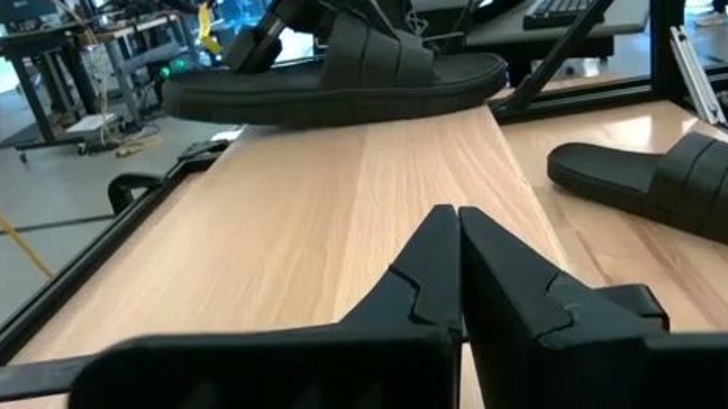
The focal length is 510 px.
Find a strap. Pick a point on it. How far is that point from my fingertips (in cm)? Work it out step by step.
Where the fingertips would meet: at (457, 223), depth: about 11.0 cm
Strap: at (372, 60), depth: about 38.0 cm
Ahead = object depth - fingertip depth = 38.0 - 11.0 = 27.0 cm
Right of the fingertips: about -3.9 cm
Down from the fingertips: about -7.5 cm
Total distance = sqrt(ahead^2 + right^2 + down^2) = sqrt(27.0^2 + (-3.9)^2 + (-7.5)^2) = 28.3 cm
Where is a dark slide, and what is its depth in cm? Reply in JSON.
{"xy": [706, 189], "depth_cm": 41.4}
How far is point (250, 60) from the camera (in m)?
0.401
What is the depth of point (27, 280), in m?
2.273
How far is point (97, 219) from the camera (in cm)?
272.5
